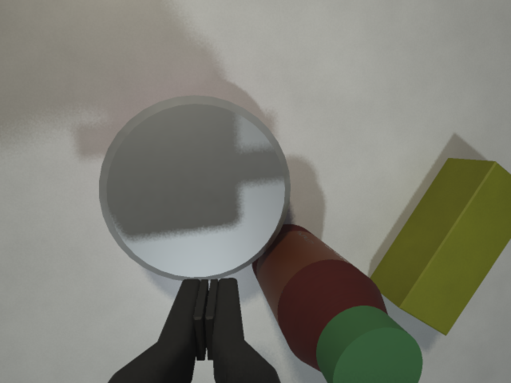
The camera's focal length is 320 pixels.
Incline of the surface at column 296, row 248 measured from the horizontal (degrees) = 90
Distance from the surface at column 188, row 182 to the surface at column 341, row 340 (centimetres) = 8.5
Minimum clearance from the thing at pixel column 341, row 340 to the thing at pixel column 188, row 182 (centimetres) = 0.5
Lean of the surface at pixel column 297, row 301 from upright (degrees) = 23
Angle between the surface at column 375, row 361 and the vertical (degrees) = 90
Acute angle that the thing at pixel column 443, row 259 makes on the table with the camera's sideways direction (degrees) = 57
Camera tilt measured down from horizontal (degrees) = 76
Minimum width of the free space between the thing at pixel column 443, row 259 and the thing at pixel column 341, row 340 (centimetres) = 3.6
